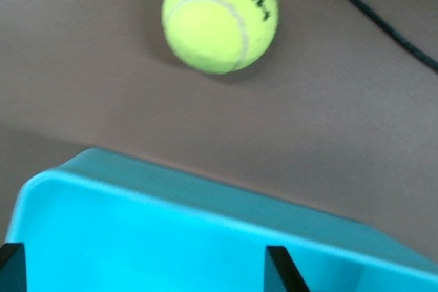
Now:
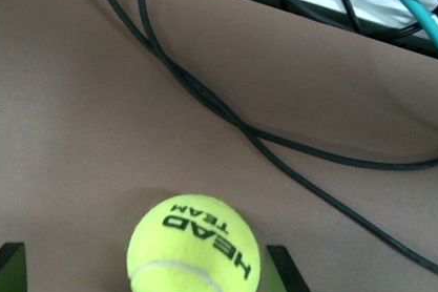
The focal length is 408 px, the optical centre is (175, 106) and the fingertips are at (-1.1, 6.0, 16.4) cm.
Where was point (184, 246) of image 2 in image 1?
out of view
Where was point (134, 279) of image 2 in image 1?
[170, 20]
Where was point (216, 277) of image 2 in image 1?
[240, 11]
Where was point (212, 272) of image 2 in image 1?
[237, 7]
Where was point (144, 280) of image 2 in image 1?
[178, 17]
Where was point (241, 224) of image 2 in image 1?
out of view
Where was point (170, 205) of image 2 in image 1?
out of view
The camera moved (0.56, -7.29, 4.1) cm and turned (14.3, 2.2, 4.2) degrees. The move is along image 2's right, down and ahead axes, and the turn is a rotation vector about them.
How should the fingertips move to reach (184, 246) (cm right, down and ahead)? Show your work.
Match in image 1: out of view, so can't triangulate
Depth ≈ 18.3 cm
Right of the camera = (x - centre x) · depth / focal length = (184 - 175) · 18.3 / 408 = 0.4 cm
Down from the camera = (y - centre y) · depth / focal length = (246 - 106) · 18.3 / 408 = 6.3 cm
Offset = (right, down, depth) - fingertips = (0.4, 6.3, 18.3) - (-1.1, 6.0, 16.4) = (1.5, 0.3, 1.9) cm
Between the fingers? no
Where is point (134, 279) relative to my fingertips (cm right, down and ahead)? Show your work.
Match in image 1: (170, 20)
Lens distortion: small
Without the rotation = (170, 20) rotated by (-14.3, -2.2, -4.2) degrees = (152, 124)
Disparity in y = 124 - 279 = -155 px
Pixels from centre = 124 - 106 = 18 px
Depth = (focal length · move down - pixels from centre · move ahead) / disparity = (408 · (-7.29) - 18 · 4.1) / (-155) = (-2974.32 - 73.8) / (-155) = -3048.12 / (-155) = 19.7 cm
Right of the camera = (x - centre x) · depth / focal length = (134 - 175) · 19.7 / 408 = -2.0 cm
Down from the camera = (y - centre y) · depth / focal length = (279 - 106) · 19.7 / 408 = 8.4 cm
Offset = (right, down, depth) - fingertips = (-2.0, 8.4, 19.7) - (-1.1, 6.0, 16.4) = (-0.9, 2.4, 3.3) cm
Between the fingers? no
